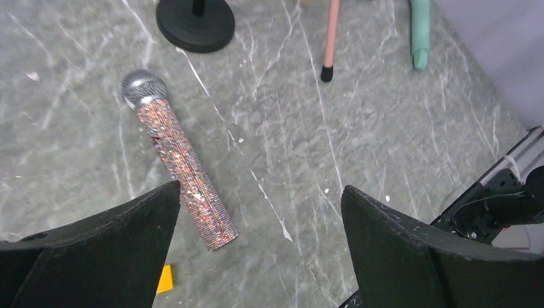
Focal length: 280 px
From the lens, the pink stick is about 0.447 metres away.
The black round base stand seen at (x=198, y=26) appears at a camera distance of 0.398 metres.
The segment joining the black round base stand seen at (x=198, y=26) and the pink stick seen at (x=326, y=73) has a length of 0.208 metres.
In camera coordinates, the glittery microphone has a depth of 0.316 metres.
